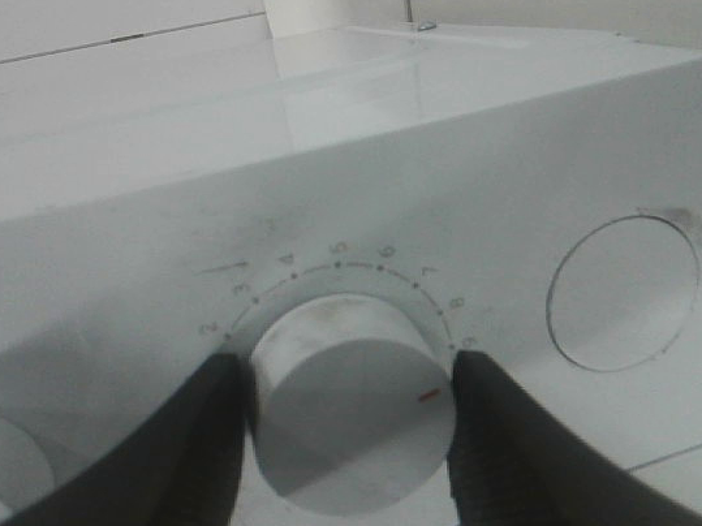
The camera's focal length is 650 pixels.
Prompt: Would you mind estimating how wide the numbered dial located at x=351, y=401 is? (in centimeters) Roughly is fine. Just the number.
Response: 3

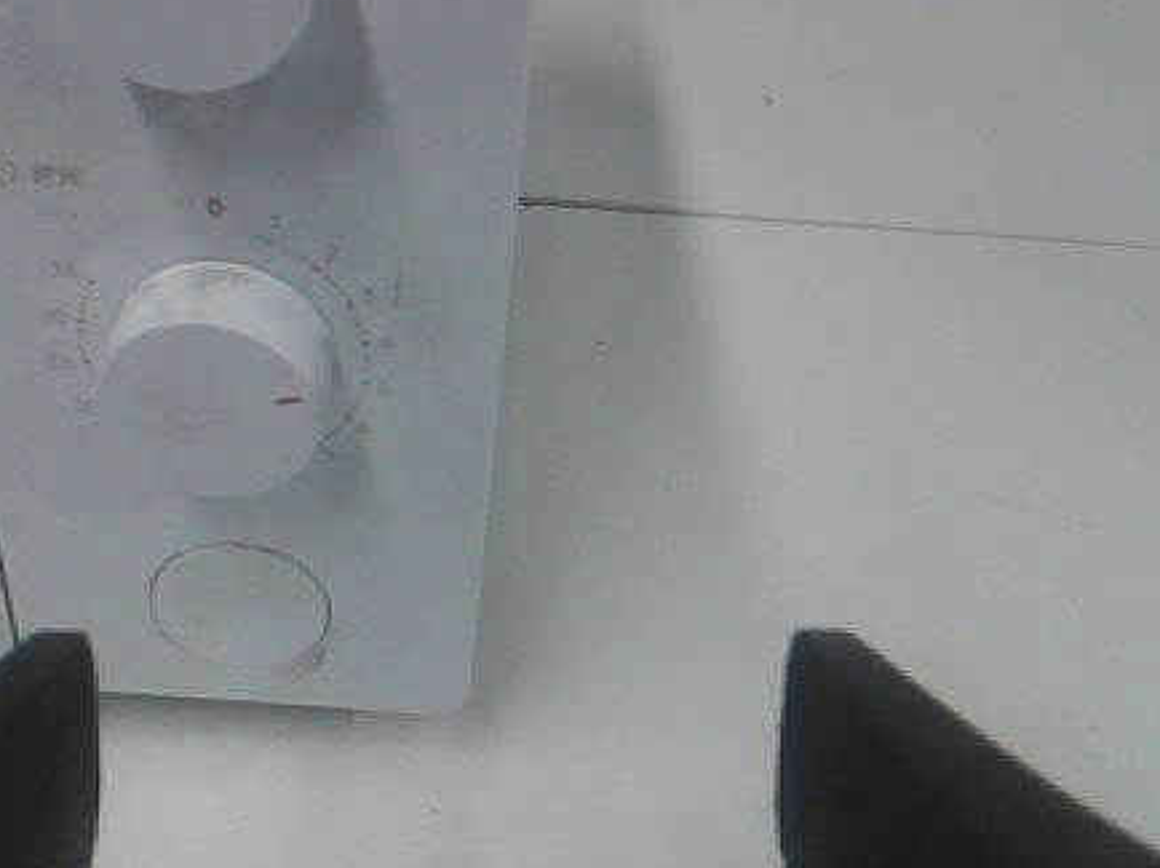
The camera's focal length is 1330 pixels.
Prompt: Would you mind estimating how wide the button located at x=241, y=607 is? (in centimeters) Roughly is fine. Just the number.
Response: 4

